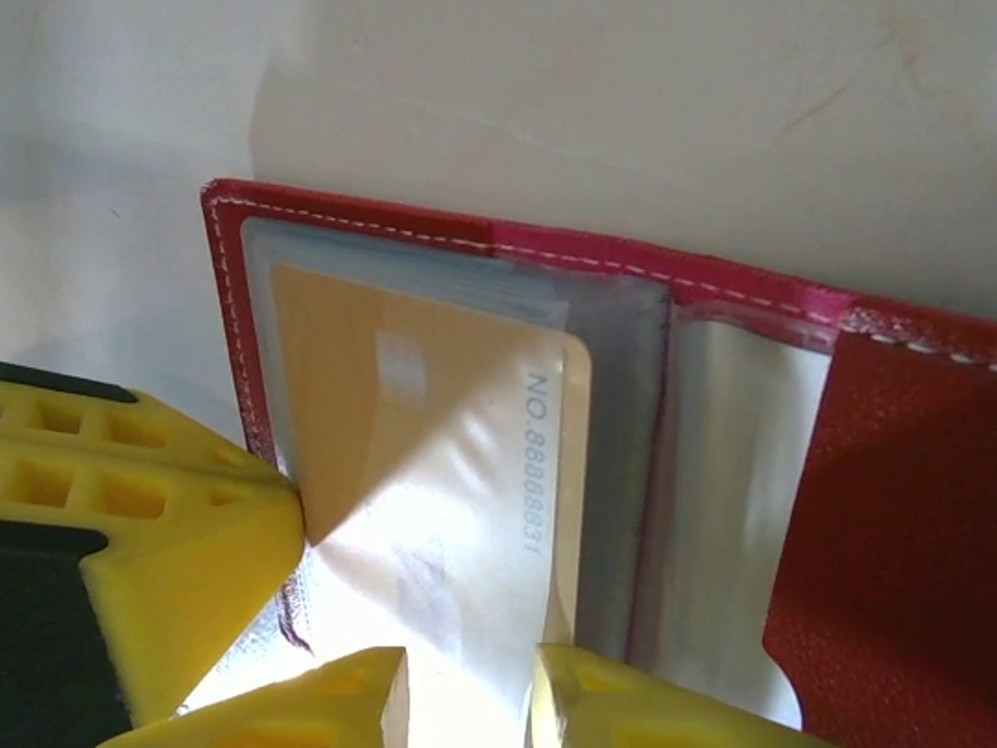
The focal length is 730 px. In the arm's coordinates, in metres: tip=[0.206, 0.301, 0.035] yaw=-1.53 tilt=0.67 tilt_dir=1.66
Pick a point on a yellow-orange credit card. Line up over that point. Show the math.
Yellow-orange credit card: at (410, 440)
Where the gripper would land: (516, 637)
Offset right in the image ≈ -0.019 m
Offset up in the image ≈ 0.024 m
Image right, in the arm's axes = (cos(yaw), sin(yaw)) = (cos(-1.53), sin(-1.53)) = (0.041, -0.999)
Image up, in the arm's axes = (-sin(yaw), cos(yaw)) = (0.999, 0.041)
Move = offset right × image right + offset up × image up = -0.019 × (0.041, -0.999) + 0.024 × (0.999, 0.041) = (0.023, 0.020) m
New position = tip + move = (0.206, 0.301) + (0.023, 0.020) = (0.229, 0.321) m
Length of the move = √(0.023² + 0.020²) = 0.030 m
Lined up before the move (within 0.02 m)? 0.030 ≥ 0.02, so no
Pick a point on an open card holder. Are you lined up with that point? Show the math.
Open card holder: at (927, 532)
Where the gripper would land: (516, 637)
Offset right in the image ≈ 0.041 m
Offset up in the image ≈ 0.032 m
Image right, in the arm's axes = (cos(yaw), sin(yaw)) = (cos(-1.53), sin(-1.53)) = (0.041, -0.999)
Image up, in the arm's axes = (-sin(yaw), cos(yaw)) = (0.999, 0.041)
Move = offset right × image right + offset up × image up = 0.041 × (0.041, -0.999) + 0.032 × (0.999, 0.041) = (0.034, -0.040) m
New position = tip + move = (0.206, 0.301) + (0.034, -0.040) = (0.240, 0.261) m
Length of the move = √(0.034² + (-0.040)²) = 0.052 m
Lined up (within 0.02 m)? 0.052 ≥ 0.02, so no
